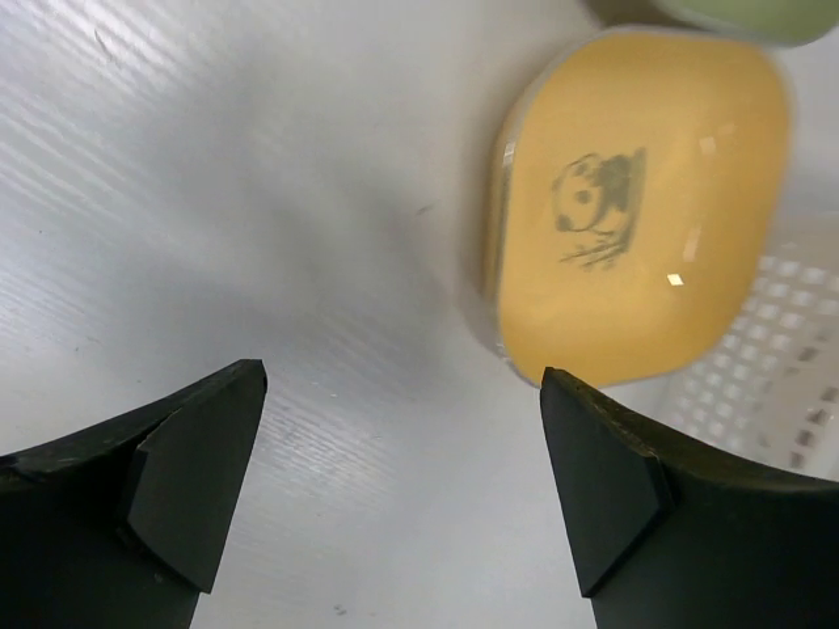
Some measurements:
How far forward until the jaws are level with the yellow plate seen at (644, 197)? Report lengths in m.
Close to 0.118 meters.

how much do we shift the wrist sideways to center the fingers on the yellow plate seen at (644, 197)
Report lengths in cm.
My estimate is 11.2 centimeters right.

